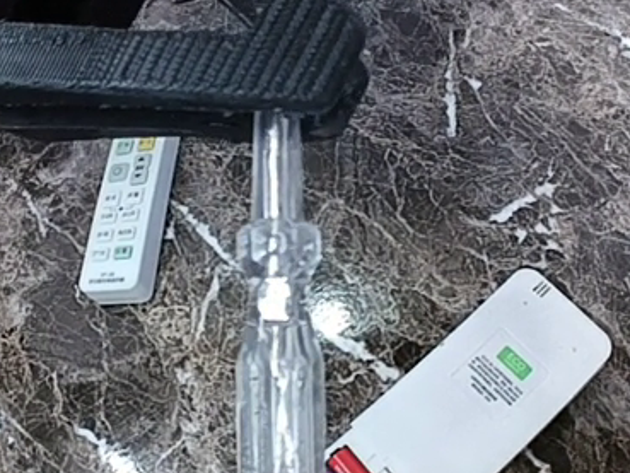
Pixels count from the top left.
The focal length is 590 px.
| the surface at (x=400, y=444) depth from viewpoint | 215 millimeters |
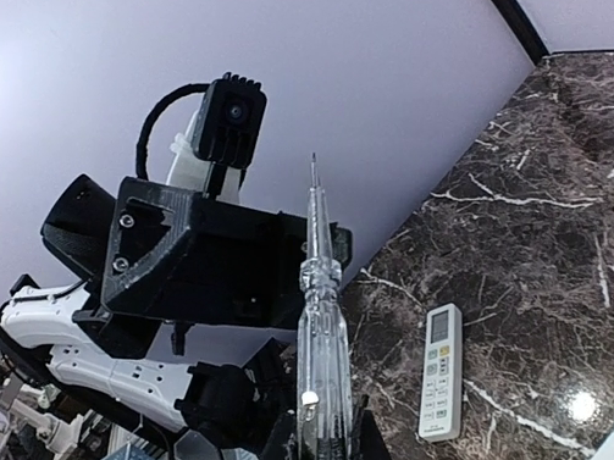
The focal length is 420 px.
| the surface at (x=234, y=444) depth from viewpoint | 439 millimeters |
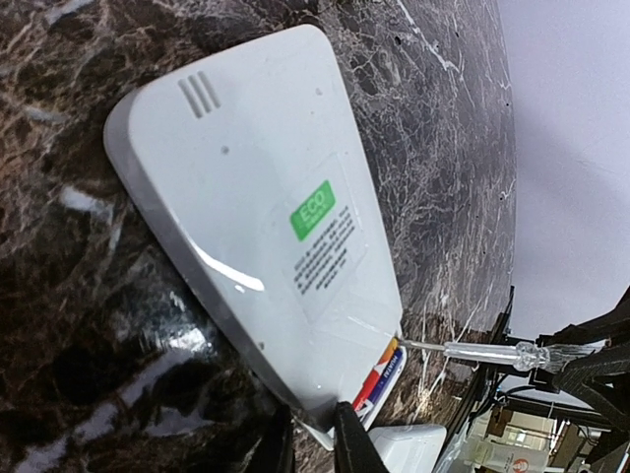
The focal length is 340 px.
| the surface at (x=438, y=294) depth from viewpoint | 203 millimeters |
